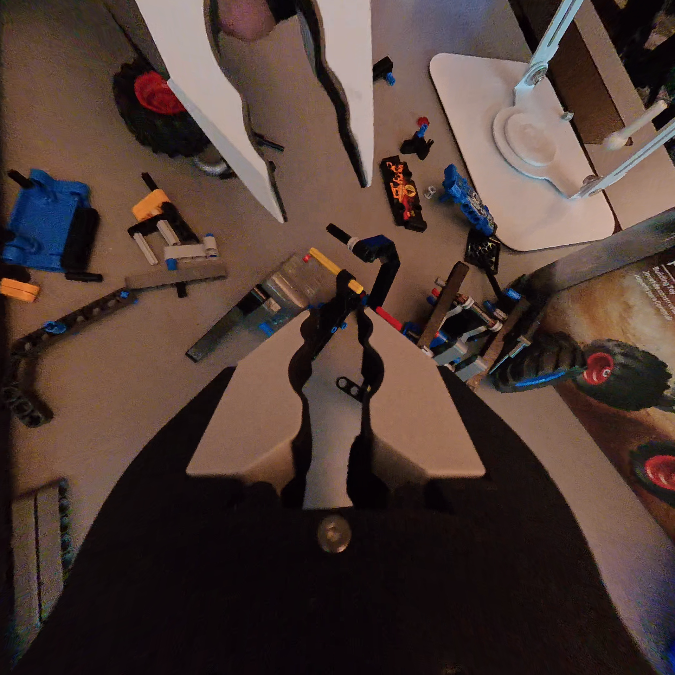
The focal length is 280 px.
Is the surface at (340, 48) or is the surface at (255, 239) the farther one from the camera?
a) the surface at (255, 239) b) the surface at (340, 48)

a)

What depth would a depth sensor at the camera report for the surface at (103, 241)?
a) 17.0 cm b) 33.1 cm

a)

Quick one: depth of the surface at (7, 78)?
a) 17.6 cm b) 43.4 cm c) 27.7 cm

a)

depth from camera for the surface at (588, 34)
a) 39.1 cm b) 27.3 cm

a)

